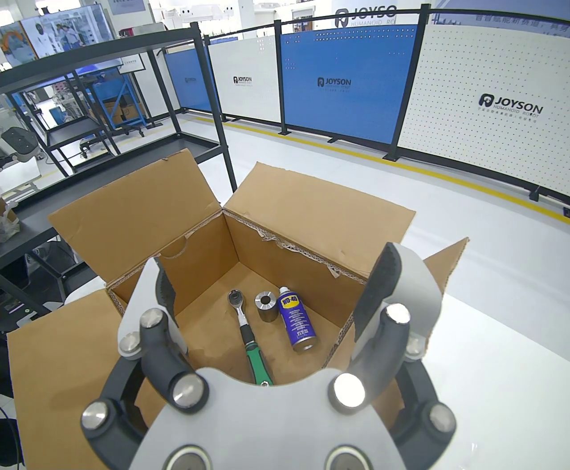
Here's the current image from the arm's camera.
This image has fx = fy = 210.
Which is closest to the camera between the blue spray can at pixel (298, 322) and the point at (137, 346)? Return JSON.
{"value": "point at (137, 346)"}
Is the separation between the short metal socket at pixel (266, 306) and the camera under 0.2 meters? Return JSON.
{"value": false}
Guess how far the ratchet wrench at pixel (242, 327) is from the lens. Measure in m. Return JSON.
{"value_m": 0.38}
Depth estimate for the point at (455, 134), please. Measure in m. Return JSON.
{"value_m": 1.63}
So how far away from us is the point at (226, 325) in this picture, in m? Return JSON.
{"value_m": 0.41}
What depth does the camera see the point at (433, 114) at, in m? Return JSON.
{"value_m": 1.65}
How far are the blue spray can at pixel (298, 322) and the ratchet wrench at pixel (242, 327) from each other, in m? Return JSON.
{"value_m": 0.10}
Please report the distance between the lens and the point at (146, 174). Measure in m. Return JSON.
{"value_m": 0.33}
